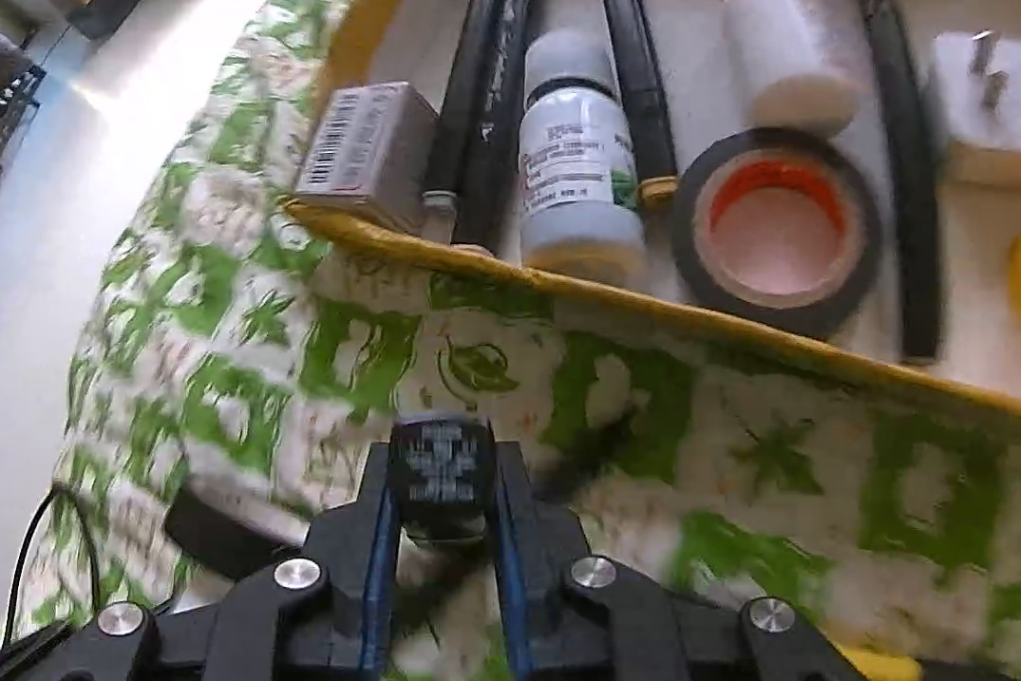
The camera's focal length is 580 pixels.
> If the robot picked up the black tape roll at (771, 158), would it need to carry it left or right to reach the white bottle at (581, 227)?
left
> Given a 2 centimeters finger opening, is the white bottle narrow enough? True or false?
false
